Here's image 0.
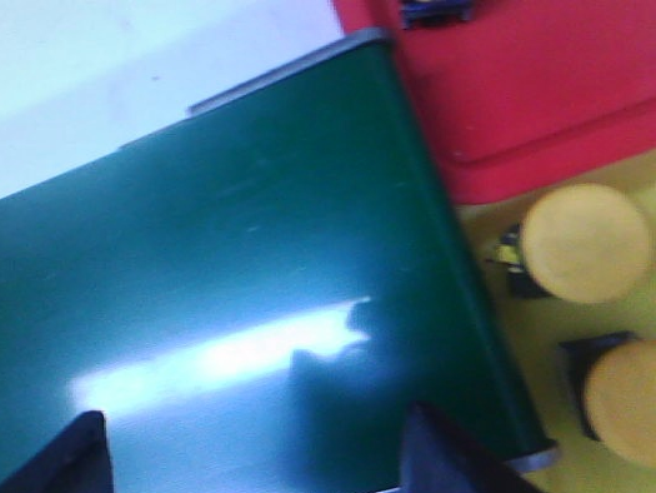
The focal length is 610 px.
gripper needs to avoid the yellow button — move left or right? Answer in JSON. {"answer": "left"}
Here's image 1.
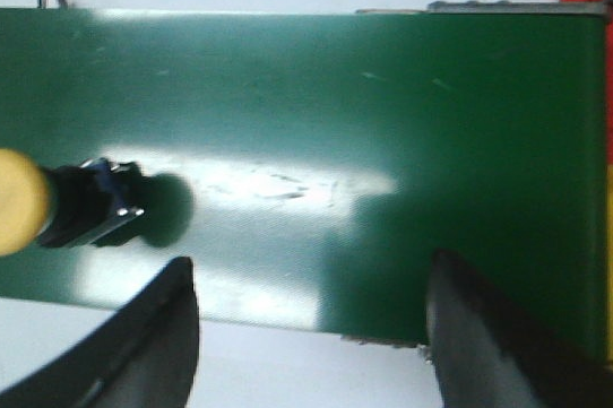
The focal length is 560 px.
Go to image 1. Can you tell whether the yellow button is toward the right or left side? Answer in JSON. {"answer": "left"}
